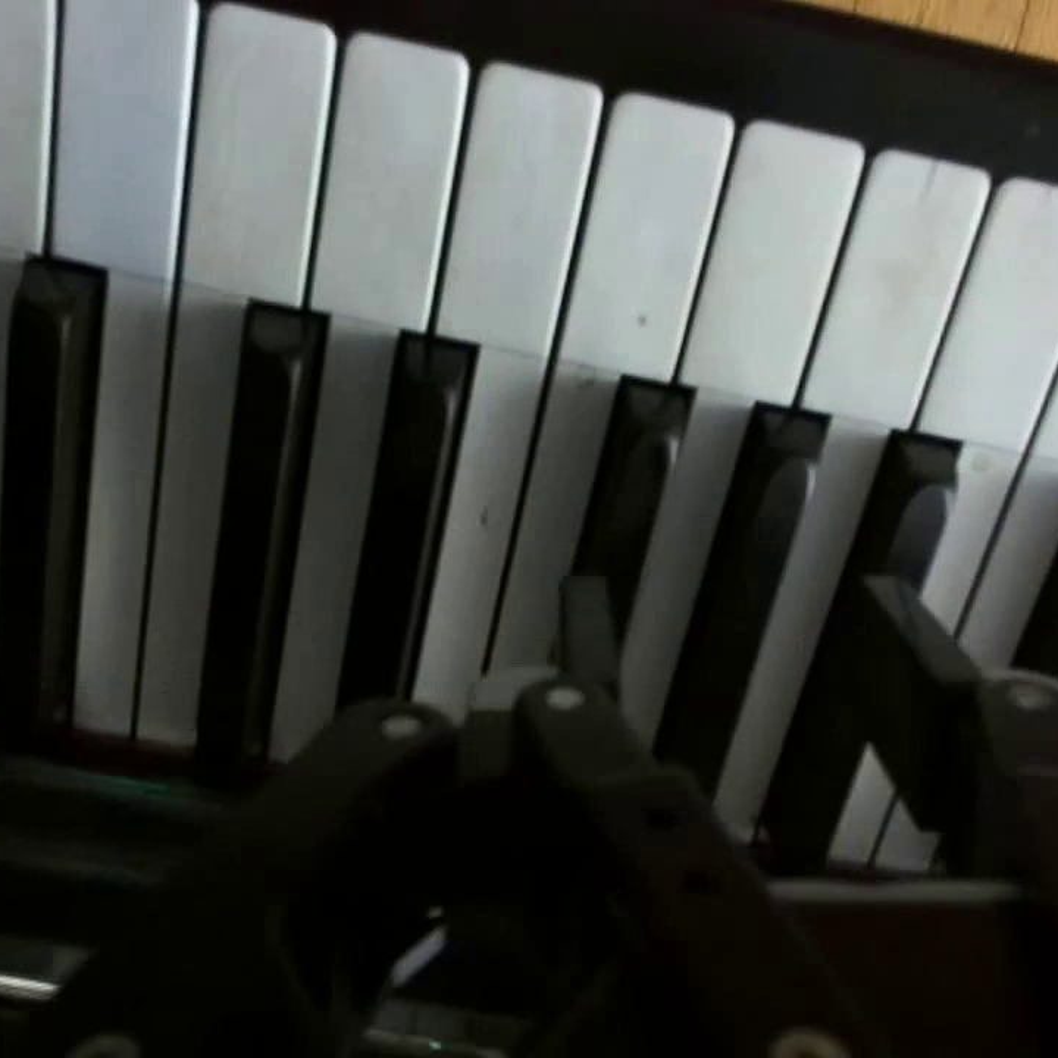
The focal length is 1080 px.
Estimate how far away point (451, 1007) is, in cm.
20.4
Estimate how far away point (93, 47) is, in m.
0.186
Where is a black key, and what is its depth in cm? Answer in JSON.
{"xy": [284, 332], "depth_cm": 20.0}
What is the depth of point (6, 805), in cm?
21.1
